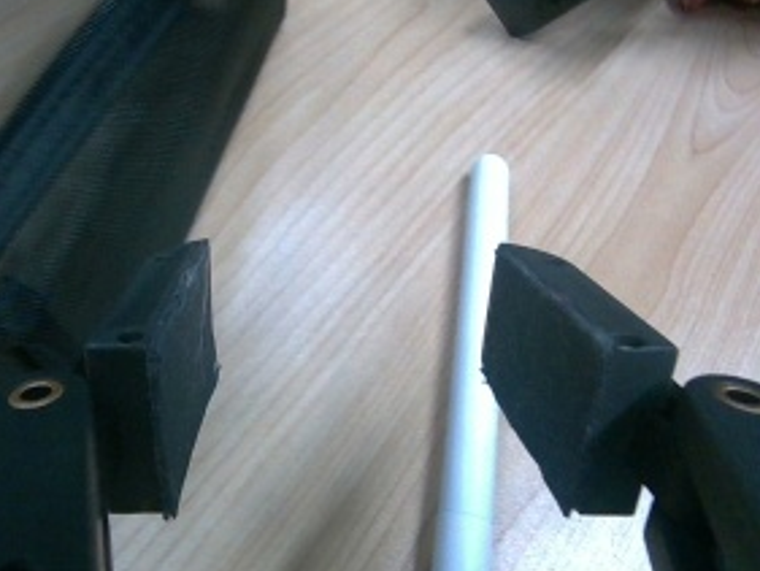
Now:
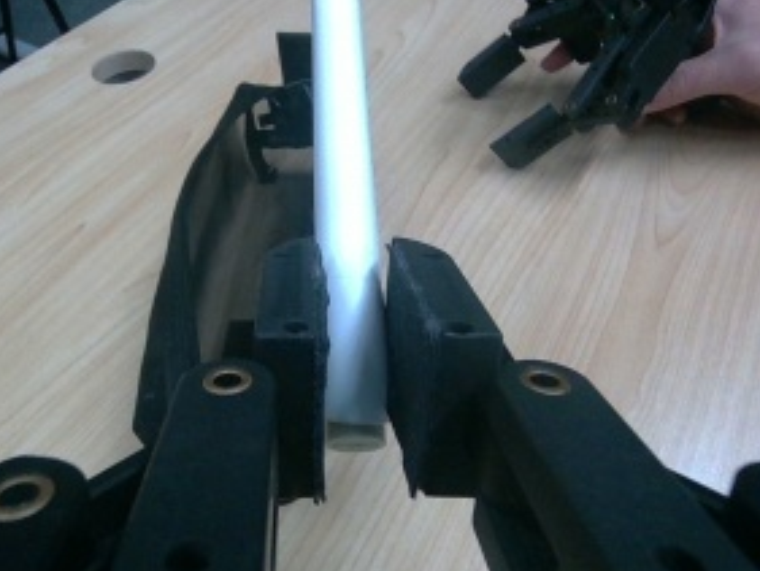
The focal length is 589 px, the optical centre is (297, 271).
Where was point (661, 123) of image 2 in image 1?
[727, 2]
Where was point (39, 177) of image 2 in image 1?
out of view
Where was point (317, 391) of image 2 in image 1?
on the gripper
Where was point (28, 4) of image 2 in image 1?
out of view
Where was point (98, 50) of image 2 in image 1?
out of view
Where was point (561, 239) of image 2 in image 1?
[557, 130]
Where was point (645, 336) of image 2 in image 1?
[654, 272]
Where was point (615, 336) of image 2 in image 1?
[610, 266]
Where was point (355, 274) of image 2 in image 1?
moved
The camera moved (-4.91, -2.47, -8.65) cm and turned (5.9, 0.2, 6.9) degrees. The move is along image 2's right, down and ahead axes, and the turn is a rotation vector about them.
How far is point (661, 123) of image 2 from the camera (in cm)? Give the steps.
In image 1: (727, 2)
Lens distortion: small
Corrected for the turn = (727, 2) rotated by (-5.9, -0.2, -6.9) degrees = (675, 26)
Disparity in y = 26 - 123 = -97 px
Pixels from centre = 26 - 271 = -245 px
Depth = (focal length * move down - pixels from centre * move ahead) / disparity = (589 * (-2.47) - (-245) * (-8.65)) / (-97) = (-1454.83 - 2119.25) / (-97) = -3574.08 / (-97) = 36.8 cm
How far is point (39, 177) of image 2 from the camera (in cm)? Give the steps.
In image 1: out of view, so can't triangulate
Depth ~ 37.4 cm
